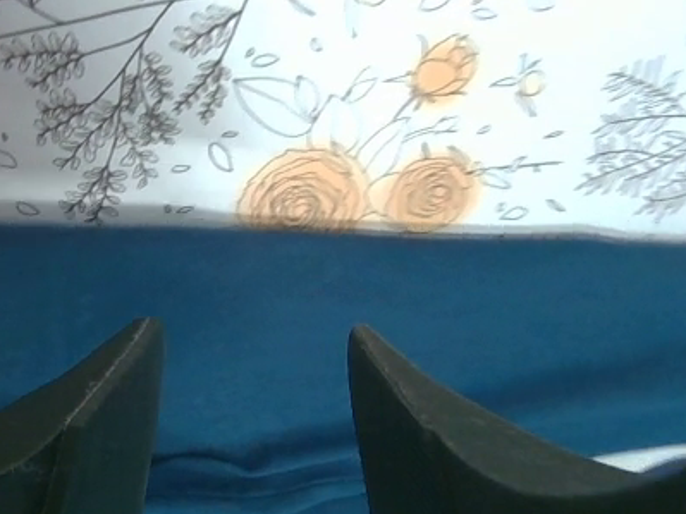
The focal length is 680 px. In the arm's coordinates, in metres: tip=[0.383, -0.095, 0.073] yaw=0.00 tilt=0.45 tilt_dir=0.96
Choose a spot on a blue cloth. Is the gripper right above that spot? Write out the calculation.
Blue cloth: at (611, 346)
Spot straight below the gripper: (204, 231)
Offset right in the image ~ 0.147 m
Offset up in the image ~ -0.060 m
Image right, in the arm's axes = (cos(yaw), sin(yaw)) = (cos(0.00), sin(0.00)) = (1.000, 0.000)
Image up, in the arm's axes = (-sin(yaw), cos(yaw)) = (0.000, 1.000)
Move = offset right * image right + offset up * image up = 0.147 * (1.000, 0.000) + (-0.060) * (0.000, 1.000) = (0.147, -0.060) m
Goal = tip + move = (0.383, -0.095) + (0.147, -0.060) = (0.530, -0.155) m
Distance to move = sqrt(0.147**2 + (-0.060)**2) = 0.159 m
Lined up (within 0.02 m)? 0.159 >= 0.02, so no
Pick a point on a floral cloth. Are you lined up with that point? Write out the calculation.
Floral cloth: at (410, 33)
Spot straight below the gripper: (204, 231)
Offset right in the image ~ 0.058 m
Offset up in the image ~ 0.053 m
Image right, in the arm's axes = (cos(yaw), sin(yaw)) = (cos(0.00), sin(0.00)) = (1.000, 0.000)
Image up, in the arm's axes = (-sin(yaw), cos(yaw)) = (0.000, 1.000)
Move = offset right * image right + offset up * image up = 0.058 * (1.000, 0.000) + 0.053 * (0.000, 1.000) = (0.058, 0.053) m
Goal = tip + move = (0.383, -0.095) + (0.058, 0.053) = (0.441, -0.042) m
Distance to move = sqrt(0.058**2 + 0.053**2) = 0.079 m
Lined up (within 0.02 m)? 0.079 >= 0.02, so no
